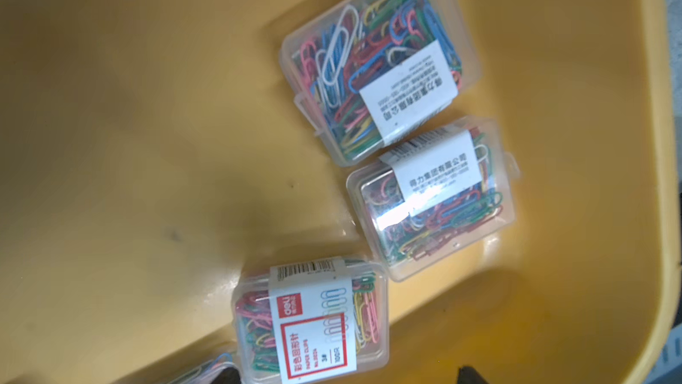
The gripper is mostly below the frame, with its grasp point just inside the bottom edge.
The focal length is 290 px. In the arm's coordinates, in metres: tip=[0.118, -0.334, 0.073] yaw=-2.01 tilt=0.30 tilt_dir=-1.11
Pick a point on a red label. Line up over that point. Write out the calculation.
Red label: at (310, 321)
Where the gripper would land: (333, 318)
Gap right in the image ≈ -0.010 m
Gap up in the image ≈ 0.000 m
Image right, in the arm's axes = (cos(yaw), sin(yaw)) = (cos(-2.01), sin(-2.01)) = (-0.425, -0.905)
Image up, in the arm's axes = (-sin(yaw), cos(yaw)) = (0.905, -0.425)
Move = gap right × image right + gap up × image up = -0.010 × (-0.425, -0.905) + 0.000 × (0.905, -0.425) = (0.004, 0.009) m
New position = tip + move = (0.118, -0.334) + (0.004, 0.009) = (0.122, -0.325) m
Distance to move = √(0.004² + 0.009²) = 0.010 m
Already lined up (within 0.02 m)? 0.010 < 0.02, so yes
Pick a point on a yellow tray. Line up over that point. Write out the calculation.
Yellow tray: at (119, 130)
Where the gripper would land: (333, 318)
Gap right in the image ≈ -0.085 m
Gap up in the image ≈ 0.075 m
Image right, in the arm's axes = (cos(yaw), sin(yaw)) = (cos(-2.01), sin(-2.01)) = (-0.425, -0.905)
Image up, in the arm's axes = (-sin(yaw), cos(yaw)) = (0.905, -0.425)
Move = gap right × image right + gap up × image up = -0.085 × (-0.425, -0.905) + 0.075 × (0.905, -0.425) = (0.104, 0.045) m
New position = tip + move = (0.118, -0.334) + (0.104, 0.045) = (0.222, -0.289) m
Distance to move = √(0.104² + 0.045²) = 0.113 m
Already lined up (within 0.02 m)? 0.113 ≥ 0.02, so no
